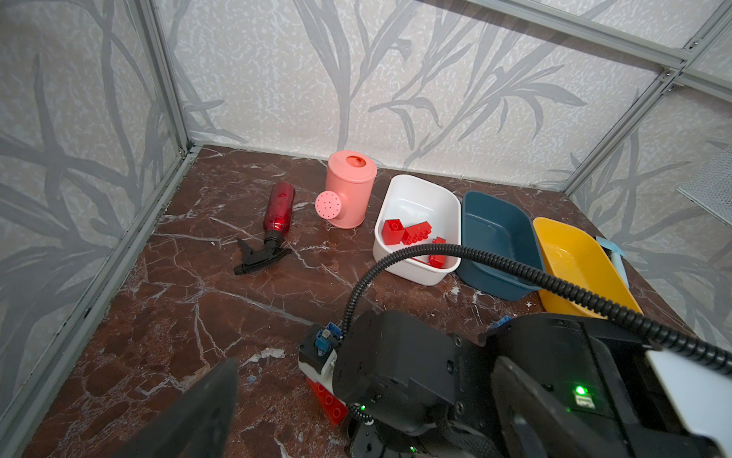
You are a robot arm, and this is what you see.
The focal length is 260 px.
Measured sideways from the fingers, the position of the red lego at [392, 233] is 6.1 centimeters to the right.
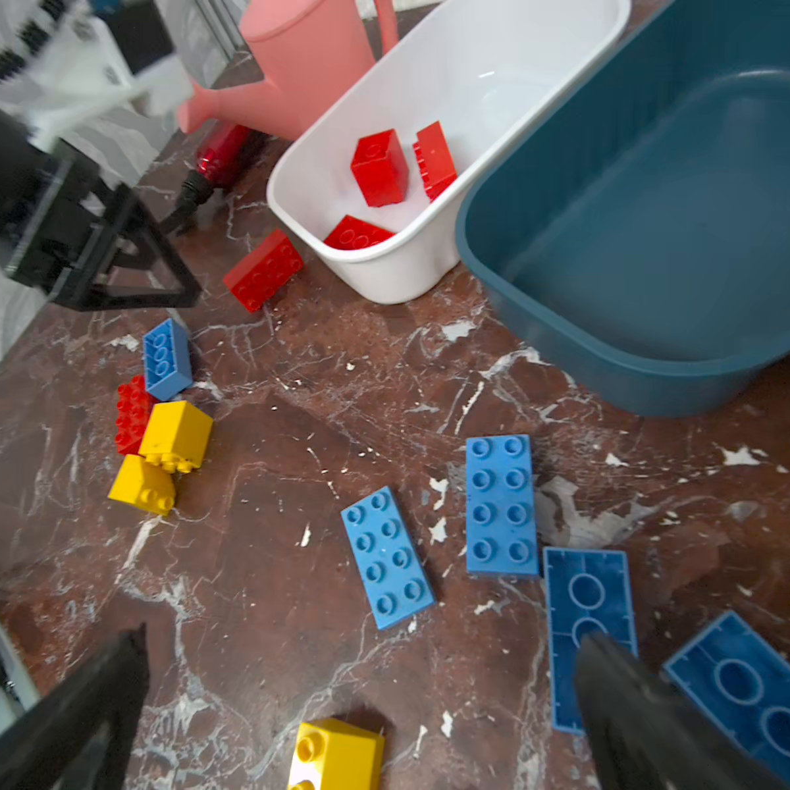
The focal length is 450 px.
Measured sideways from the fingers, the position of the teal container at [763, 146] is 23.9 centimeters to the right.
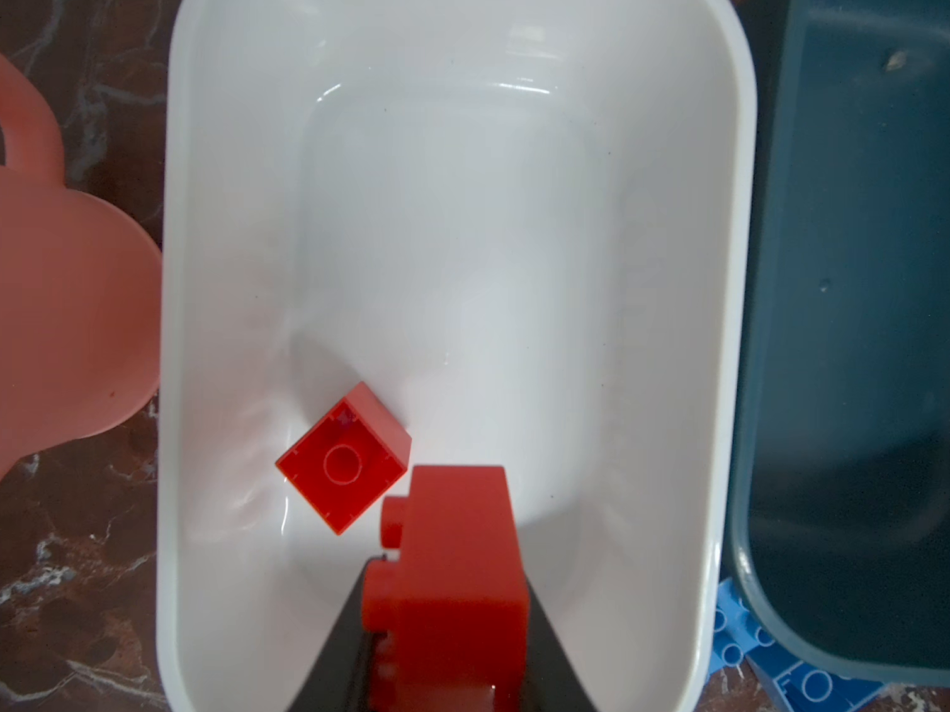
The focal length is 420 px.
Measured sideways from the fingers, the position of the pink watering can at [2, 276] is 10.7 centimeters to the left.
